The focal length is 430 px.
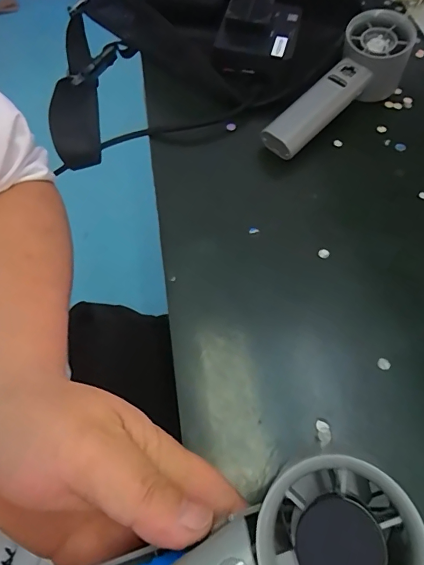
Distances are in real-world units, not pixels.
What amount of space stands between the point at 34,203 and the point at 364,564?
11.70 inches

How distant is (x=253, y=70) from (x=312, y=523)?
35.5cm

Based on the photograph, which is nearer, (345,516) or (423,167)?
(345,516)

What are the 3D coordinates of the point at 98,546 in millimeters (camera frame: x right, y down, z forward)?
(-50, 116, 208)

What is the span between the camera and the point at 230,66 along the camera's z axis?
1.242 ft

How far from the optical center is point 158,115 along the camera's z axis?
0.372 m

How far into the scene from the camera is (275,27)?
36.3 cm

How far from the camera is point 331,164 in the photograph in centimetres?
34.7

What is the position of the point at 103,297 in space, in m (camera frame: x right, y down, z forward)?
(-0.138, 0.015, 0.560)

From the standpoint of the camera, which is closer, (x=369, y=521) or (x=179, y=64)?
(x=369, y=521)

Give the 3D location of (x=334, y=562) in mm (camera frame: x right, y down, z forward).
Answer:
(41, 92, 152)

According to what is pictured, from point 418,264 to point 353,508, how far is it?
0.655 ft

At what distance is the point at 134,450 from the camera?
190 mm

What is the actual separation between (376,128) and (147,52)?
22.6 cm

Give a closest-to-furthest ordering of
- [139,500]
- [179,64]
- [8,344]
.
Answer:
[139,500]
[8,344]
[179,64]

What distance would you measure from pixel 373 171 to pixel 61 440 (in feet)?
0.978

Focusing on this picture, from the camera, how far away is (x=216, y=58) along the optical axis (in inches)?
14.83

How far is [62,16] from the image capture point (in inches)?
70.37

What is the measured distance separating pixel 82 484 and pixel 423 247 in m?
0.264

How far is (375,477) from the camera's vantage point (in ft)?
0.507

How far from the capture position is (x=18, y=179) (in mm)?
328

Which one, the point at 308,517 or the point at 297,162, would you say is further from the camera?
the point at 297,162

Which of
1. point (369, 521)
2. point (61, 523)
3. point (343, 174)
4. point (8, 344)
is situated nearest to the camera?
point (369, 521)
